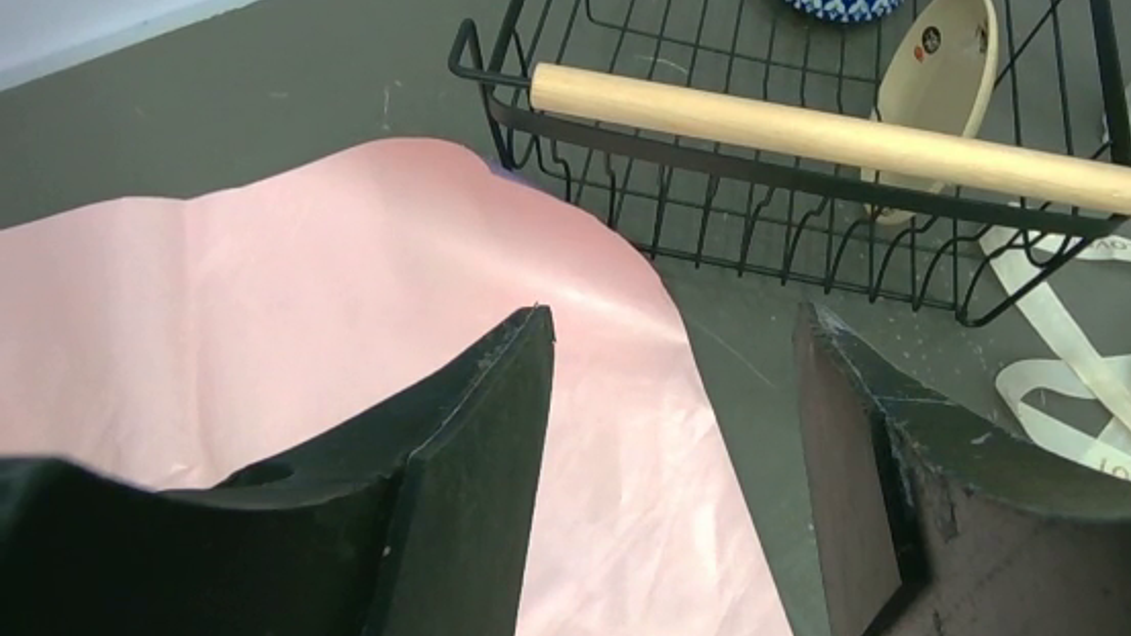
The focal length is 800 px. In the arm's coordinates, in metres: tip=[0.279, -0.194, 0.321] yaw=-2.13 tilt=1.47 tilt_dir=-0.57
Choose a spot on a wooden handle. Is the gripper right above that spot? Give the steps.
Wooden handle: at (579, 93)
Where the gripper would land: (620, 596)
Error right in the image ≈ -0.028 m
Error up in the image ≈ 0.148 m
Image right, in the arm's axes = (cos(yaw), sin(yaw)) = (cos(-2.13), sin(-2.13)) = (-0.531, -0.848)
Image up, in the arm's axes = (-sin(yaw), cos(yaw)) = (0.848, -0.531)
Move = error right × image right + error up × image up = -0.028 × (-0.531, -0.848) + 0.148 × (0.848, -0.531) = (0.140, -0.055) m
Target = tip + move = (0.279, -0.194) + (0.140, -0.055) = (0.419, -0.249) m
Distance to move = √(0.140² + (-0.055)²) = 0.150 m
Lined up (within 0.02 m)? 0.150 ≥ 0.02, so no
